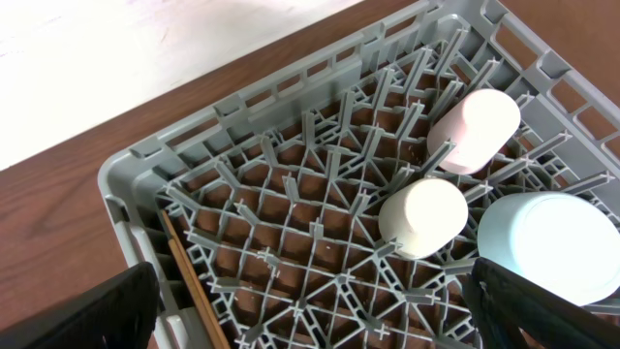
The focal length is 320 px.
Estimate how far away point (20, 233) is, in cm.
39.6
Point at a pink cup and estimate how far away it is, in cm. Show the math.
Pixel: (480, 121)
Edge pixels: (439, 165), (508, 96)
Span in pixels = √((508 - 439)² + (165 - 96)²) = 98 px
True span ≈ 10.1 cm
Depth = focal length · true span / span in pixels = 320 · 10.1 / 98 = 33.0 cm
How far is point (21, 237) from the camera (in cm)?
39.4
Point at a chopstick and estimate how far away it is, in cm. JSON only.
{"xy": [197, 291], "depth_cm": 33.9}
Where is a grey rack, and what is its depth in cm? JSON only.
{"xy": [272, 173], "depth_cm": 39.9}
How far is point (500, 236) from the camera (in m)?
0.292
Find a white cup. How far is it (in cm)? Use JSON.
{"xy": [422, 213], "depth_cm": 27.9}
